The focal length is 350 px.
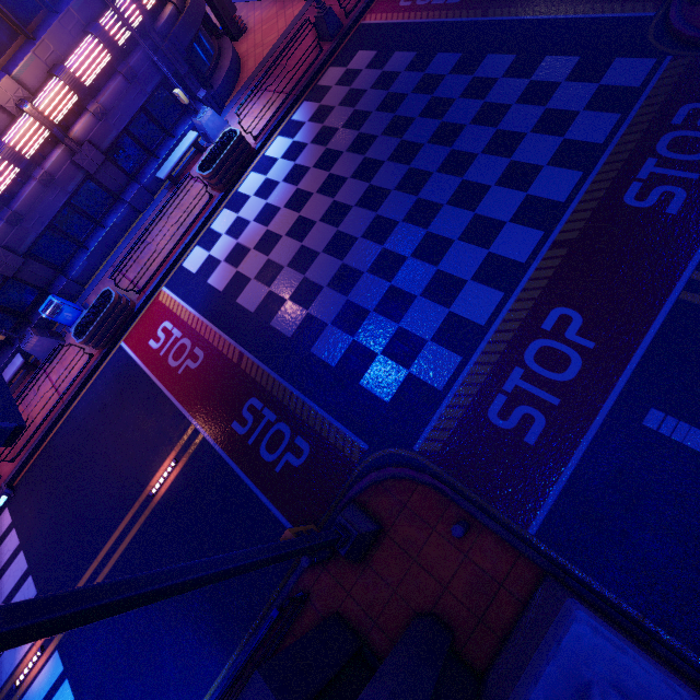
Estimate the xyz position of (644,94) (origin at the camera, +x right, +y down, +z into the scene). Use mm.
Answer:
(7251, -6282, 8609)

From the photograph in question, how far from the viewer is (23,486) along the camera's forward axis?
12586mm

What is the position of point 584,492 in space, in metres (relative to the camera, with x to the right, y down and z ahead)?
(4.28, 2.61, 6.39)

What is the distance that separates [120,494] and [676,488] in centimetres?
1354

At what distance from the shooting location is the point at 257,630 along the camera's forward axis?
7.57 meters

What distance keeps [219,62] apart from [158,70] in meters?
3.50

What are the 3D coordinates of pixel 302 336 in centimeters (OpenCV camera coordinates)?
(-137, -39, 1009)

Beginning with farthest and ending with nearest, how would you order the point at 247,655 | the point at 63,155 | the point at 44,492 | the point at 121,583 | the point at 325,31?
the point at 325,31
the point at 63,155
the point at 44,492
the point at 247,655
the point at 121,583

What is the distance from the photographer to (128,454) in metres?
11.1

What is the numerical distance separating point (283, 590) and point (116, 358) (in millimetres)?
10335

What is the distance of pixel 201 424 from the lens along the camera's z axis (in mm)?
10391

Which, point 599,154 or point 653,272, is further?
point 599,154

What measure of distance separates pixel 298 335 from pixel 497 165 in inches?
284

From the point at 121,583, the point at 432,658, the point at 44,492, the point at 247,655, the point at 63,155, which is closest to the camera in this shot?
the point at 121,583

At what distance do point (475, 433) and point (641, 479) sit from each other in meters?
2.82

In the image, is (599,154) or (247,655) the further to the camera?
(599,154)

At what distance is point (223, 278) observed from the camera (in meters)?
12.3

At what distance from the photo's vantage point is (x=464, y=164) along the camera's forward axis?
9.98 metres

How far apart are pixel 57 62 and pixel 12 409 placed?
14333 millimetres

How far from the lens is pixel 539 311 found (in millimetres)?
7797

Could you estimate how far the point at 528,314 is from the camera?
25.8 feet

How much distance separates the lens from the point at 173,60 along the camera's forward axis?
1380 cm

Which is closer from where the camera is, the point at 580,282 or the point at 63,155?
the point at 580,282
